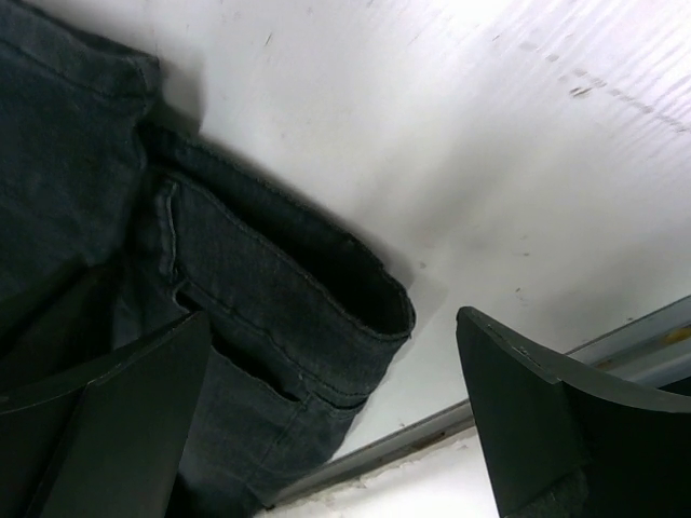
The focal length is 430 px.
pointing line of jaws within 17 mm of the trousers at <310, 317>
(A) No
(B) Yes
(A)
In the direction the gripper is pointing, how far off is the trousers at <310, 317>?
0.019 m.
